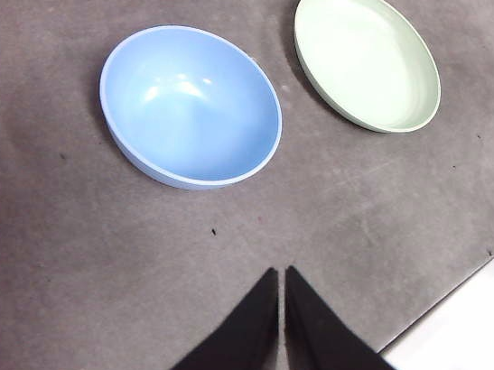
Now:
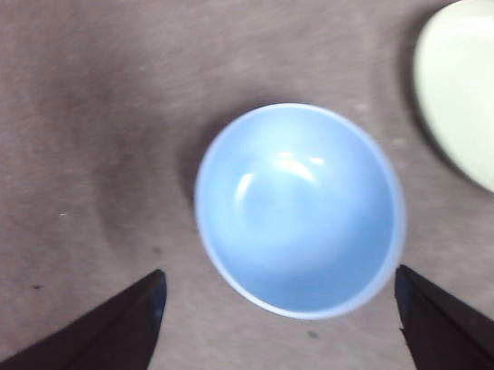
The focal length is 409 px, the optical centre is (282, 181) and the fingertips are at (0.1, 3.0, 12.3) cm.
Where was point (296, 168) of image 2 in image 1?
[191, 89]
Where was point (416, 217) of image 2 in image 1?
[301, 145]
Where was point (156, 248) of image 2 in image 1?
[63, 155]
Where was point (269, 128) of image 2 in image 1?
[165, 47]
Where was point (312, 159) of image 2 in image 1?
[205, 79]
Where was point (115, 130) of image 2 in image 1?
[23, 56]
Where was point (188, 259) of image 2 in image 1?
[94, 166]
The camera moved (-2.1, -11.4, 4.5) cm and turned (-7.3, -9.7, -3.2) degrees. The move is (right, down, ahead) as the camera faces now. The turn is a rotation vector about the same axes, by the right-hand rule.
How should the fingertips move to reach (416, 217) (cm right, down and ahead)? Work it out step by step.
Match in image 1: (301, 145)
Lens distortion: small
Without the rotation = (301, 145) rotated by (7.3, 9.7, 3.2) degrees = (376, 93)
Shift in y = 93 - 217 = -124 px
Pixels from centre = 93 - 181 = -88 px
Depth = (focal length * move down - pixels from centre * move ahead) / shift = (409 * (-11.4) - (-88) * 4.5) / (-124) = (-4662.6 - (-396)) / (-124) = -4266.6 / (-124) = 34.4 cm
Right of the camera = (x - centre x) * depth / focal length = (416 - 282) * 34.4 / 409 = 11.3 cm
Down from the camera = (y - centre y) * depth / focal length = (217 - 181) * 34.4 / 409 = 3.0 cm
Offset = (right, down, depth) - fingertips = (11.3, 3.0, 34.4) - (0.1, 3.0, 12.3) = (11.2, 0.0, 22.1) cm
If I closed now, would that point be between the fingertips? no
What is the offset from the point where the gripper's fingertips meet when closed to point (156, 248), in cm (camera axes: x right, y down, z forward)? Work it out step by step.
Match in image 1: (63, 155)
Lens distortion: small
Without the rotation = (63, 155) rotated by (7.3, 9.7, 3.2) degrees = (146, 96)
Shift in y = 96 - 248 = -152 px
Pixels from centre = 96 - 181 = -85 px
Depth = (focal length * move down - pixels from centre * move ahead) / shift = (409 * (-11.4) - (-85) * 4.5) / (-152) = (-4662.6 - (-382.5)) / (-152) = -4280.1 / (-152) = 28.2 cm
Right of the camera = (x - centre x) * depth / focal length = (156 - 282) * 28.2 / 409 = -8.7 cm
Down from the camera = (y - centre y) * depth / focal length = (248 - 181) * 28.2 / 409 = 4.6 cm
Offset = (right, down, depth) - fingertips = (-8.7, 4.6, 28.2) - (0.1, 3.0, 12.3) = (-8.8, 1.6, 15.9) cm
If I closed now, would that point be between the fingertips? no
